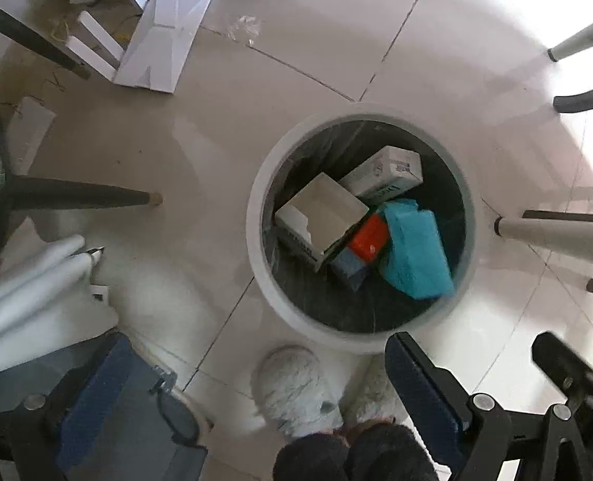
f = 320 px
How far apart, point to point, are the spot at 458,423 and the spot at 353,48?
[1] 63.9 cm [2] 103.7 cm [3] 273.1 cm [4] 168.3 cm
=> 1
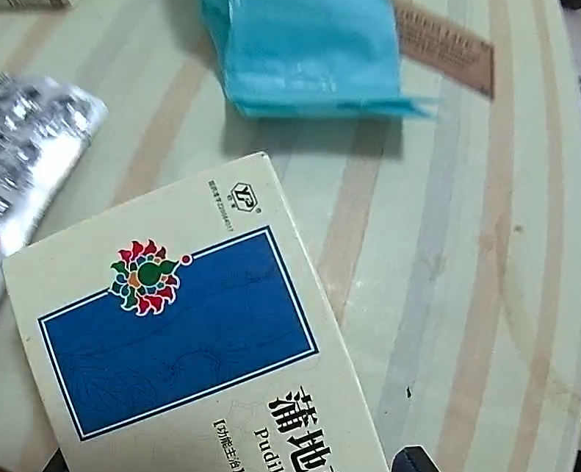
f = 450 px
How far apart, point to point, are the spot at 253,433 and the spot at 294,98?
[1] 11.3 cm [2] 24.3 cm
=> 1
